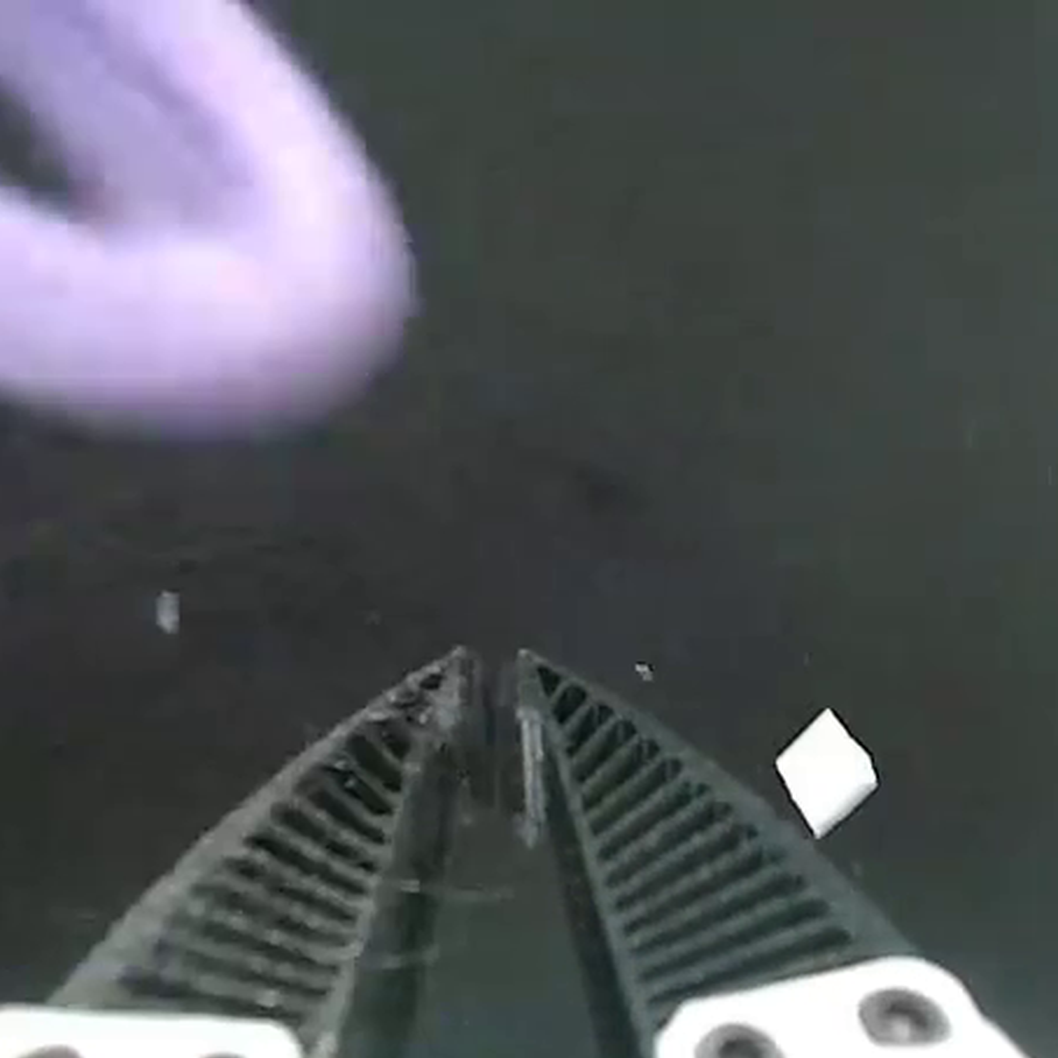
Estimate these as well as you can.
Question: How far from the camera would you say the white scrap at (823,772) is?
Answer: Roughly 285 millimetres.

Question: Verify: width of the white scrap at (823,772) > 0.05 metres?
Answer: No.

